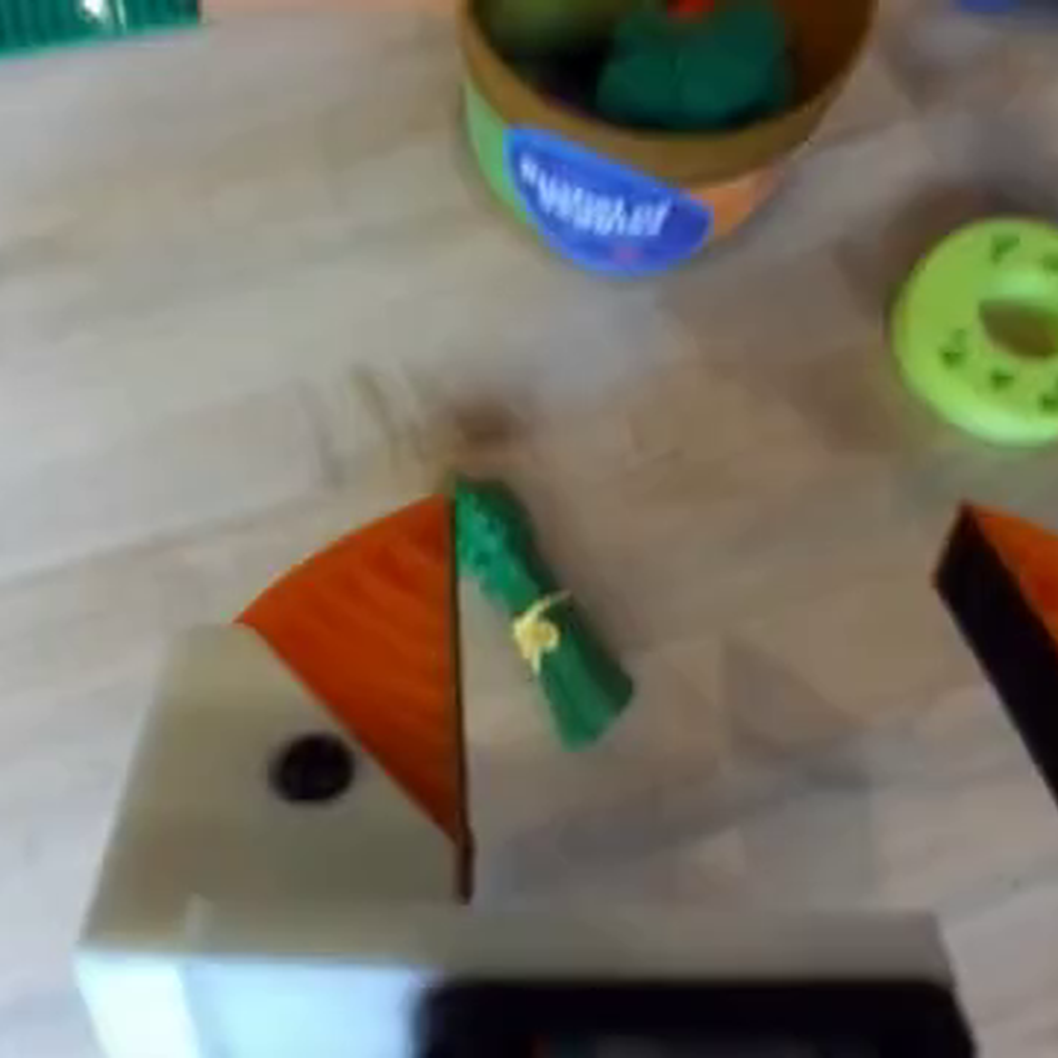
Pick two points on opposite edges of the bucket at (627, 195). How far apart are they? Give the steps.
Physical size ≈ 12.1 cm
Edges: (468, 138), (809, 138)
Size in the image = 809 - 468 = 341 px
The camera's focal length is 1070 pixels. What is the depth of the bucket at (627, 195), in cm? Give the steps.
Depth = focal length * physical size / size in the image = 1070 * 12.1 / 341 = 38.0 cm
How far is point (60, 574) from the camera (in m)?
0.386
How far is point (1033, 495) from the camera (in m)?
0.407
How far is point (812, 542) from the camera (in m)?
0.399
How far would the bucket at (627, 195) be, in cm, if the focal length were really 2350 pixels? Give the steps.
Depth = focal length * physical size / size in the image = 2350 * 12.1 / 341 = 83.4 cm
